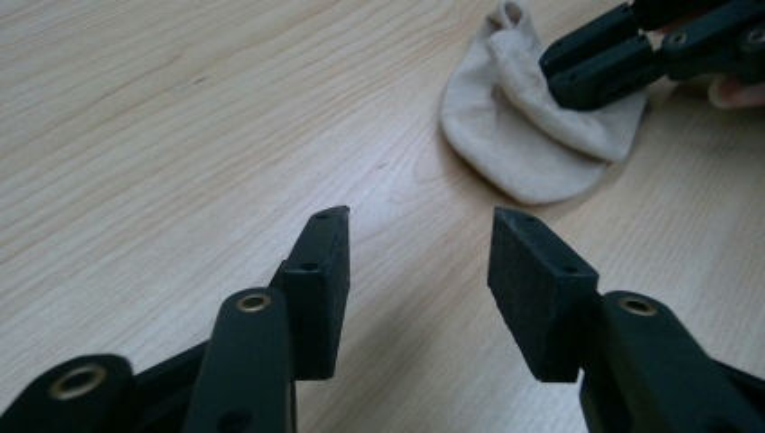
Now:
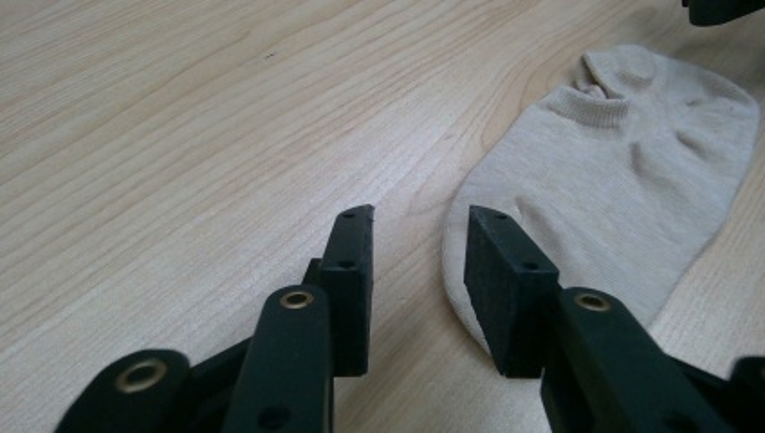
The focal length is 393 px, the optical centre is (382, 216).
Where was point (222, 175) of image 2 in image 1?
[137, 210]
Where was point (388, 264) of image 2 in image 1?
hidden
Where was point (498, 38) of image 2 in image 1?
[440, 62]
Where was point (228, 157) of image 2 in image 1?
[145, 190]
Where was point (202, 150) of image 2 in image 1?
[118, 183]
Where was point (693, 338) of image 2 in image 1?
hidden
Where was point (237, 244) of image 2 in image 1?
[145, 286]
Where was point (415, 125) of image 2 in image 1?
[347, 154]
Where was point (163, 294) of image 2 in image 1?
[57, 344]
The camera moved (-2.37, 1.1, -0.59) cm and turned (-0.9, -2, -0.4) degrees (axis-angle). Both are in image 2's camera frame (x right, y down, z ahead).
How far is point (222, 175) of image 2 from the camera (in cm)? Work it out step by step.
Same point in image 1: (137, 210)
Lens distortion: small
Corrected for the turn = (137, 210) rotated by (0.9, 2, 0.4) degrees = (156, 202)
Shift in x = 156 - 222 = -66 px
Pixels from centre = 156 - 382 = -226 px
Depth = (focal length * move right - pixels from centre * move ahead) / shift = (393 * (-2.37) - (-226) * (-0.59)) / (-66) = (-931.41 - 133.34) / (-66) = -1064.75 / (-66) = 16.1 cm
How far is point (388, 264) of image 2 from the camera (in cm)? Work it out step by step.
Same point in image 1: hidden, so can't triangulate
Depth: about 14.2 cm
